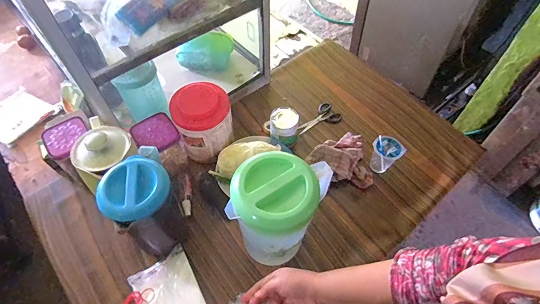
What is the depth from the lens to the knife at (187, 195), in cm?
81.7
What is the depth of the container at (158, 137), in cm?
81.4
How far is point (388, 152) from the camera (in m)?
0.825
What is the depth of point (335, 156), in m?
0.843
